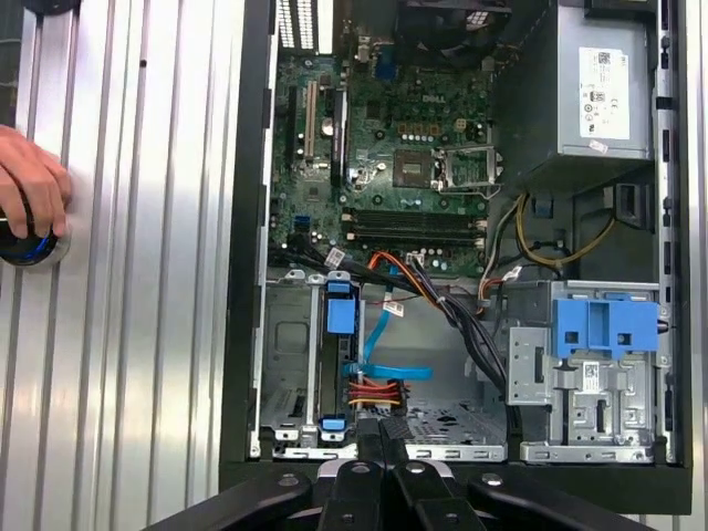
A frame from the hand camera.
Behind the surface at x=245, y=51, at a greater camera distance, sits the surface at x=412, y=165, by 16.3 centimetres.
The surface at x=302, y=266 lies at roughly 46.5 centimetres from the camera.
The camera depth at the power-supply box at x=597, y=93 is 36.3 centimetres.
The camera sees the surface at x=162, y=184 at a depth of 49.7 centimetres.
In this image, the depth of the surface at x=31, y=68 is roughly 50.1 centimetres.
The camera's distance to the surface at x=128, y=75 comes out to 50.6 centimetres.
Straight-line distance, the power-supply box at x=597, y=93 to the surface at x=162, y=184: 44.6 centimetres.
